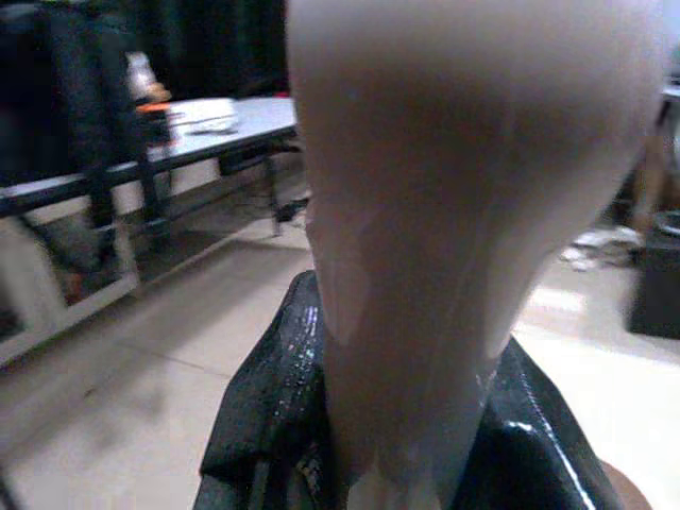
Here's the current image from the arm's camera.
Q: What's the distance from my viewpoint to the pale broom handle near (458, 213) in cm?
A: 4.9
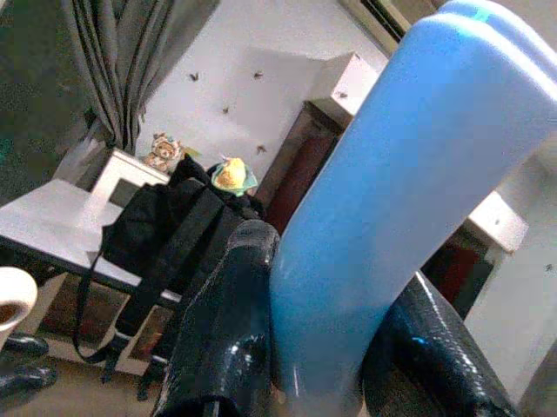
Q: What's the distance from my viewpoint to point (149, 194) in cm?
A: 75.3
